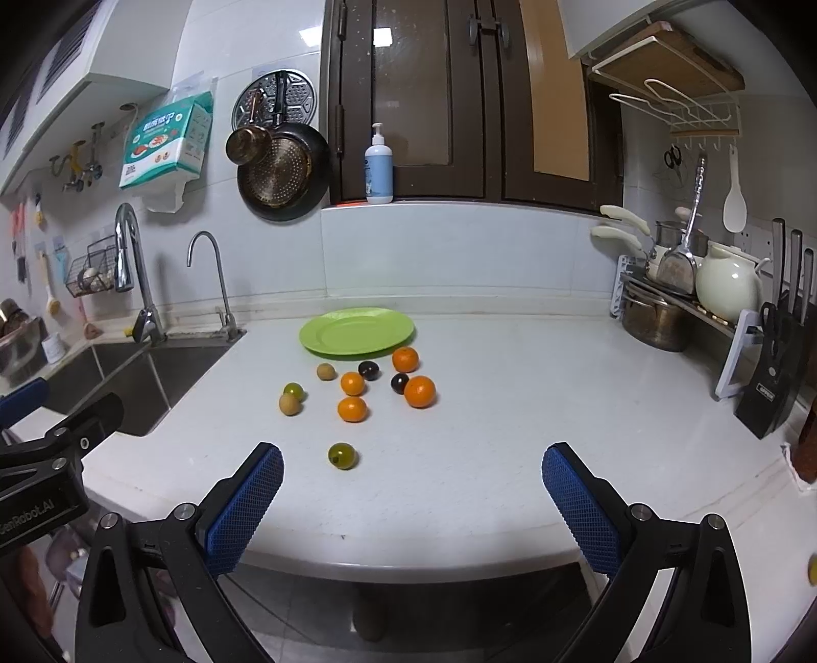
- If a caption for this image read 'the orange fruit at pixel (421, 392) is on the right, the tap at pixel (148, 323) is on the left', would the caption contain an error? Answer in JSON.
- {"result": "no"}
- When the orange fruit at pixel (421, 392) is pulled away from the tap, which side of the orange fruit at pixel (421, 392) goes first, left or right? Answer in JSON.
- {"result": "right"}
